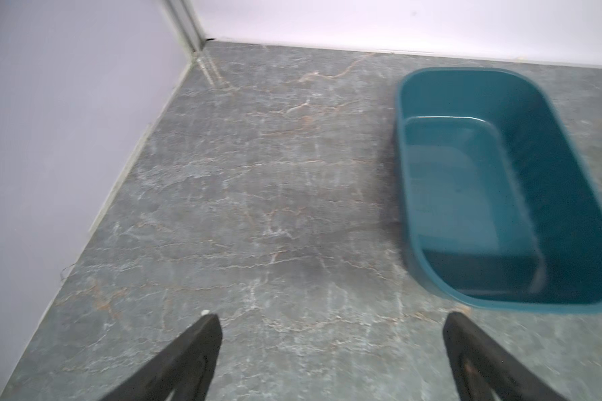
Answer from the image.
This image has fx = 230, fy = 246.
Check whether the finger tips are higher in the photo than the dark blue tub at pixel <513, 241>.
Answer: no
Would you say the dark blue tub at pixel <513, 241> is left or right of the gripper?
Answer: right
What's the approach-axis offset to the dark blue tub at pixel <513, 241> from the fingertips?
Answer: around 134 millimeters
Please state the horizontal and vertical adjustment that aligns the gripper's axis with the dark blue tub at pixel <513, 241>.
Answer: right by 200 millimeters, down by 59 millimeters
